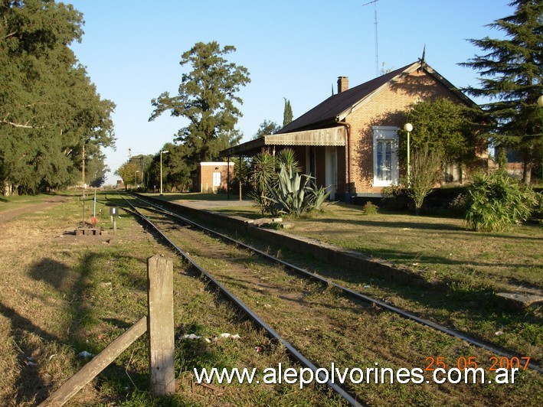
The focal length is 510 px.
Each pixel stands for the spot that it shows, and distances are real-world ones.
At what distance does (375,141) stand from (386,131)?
0.80 m

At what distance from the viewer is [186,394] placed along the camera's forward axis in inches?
161

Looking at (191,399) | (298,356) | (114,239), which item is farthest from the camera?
(114,239)

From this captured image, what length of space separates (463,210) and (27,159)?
39495 millimetres

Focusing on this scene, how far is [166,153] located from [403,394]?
6675cm

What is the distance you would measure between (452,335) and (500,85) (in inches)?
994

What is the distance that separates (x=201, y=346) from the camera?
5.27 meters

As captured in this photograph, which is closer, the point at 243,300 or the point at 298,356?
the point at 298,356

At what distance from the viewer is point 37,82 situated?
30776mm

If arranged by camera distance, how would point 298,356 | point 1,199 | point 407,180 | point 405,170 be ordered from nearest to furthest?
point 298,356
point 407,180
point 405,170
point 1,199

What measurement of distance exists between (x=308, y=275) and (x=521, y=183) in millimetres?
7217

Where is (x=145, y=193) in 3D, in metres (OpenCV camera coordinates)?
(-17.76, -1.35, 71.89)

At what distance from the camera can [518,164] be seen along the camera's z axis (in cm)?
5079

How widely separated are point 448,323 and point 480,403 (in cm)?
213

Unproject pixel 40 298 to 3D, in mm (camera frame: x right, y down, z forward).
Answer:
(-3329, 1377, 7389)

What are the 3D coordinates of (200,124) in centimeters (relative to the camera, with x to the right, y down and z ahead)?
(-886, -986, 6363)

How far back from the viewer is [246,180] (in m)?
20.9

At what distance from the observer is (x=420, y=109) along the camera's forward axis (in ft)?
79.0

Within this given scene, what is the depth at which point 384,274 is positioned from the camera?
339 inches

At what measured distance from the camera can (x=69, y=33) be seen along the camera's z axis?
30790mm

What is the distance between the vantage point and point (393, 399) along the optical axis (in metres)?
3.99

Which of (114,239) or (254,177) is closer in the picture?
(114,239)

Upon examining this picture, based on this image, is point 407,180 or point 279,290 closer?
point 279,290
